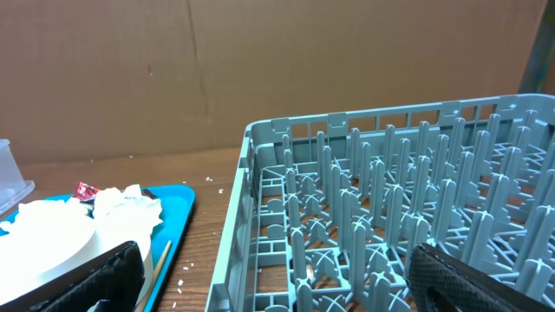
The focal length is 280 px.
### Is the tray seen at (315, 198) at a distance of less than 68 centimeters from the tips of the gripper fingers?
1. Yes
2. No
1

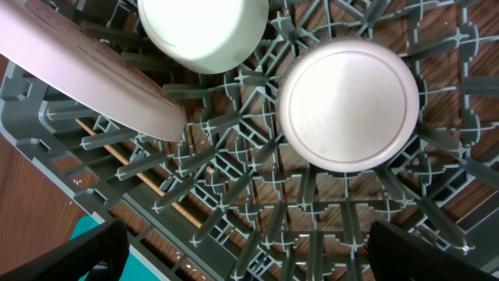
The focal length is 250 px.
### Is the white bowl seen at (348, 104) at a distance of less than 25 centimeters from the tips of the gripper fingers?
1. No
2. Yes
2

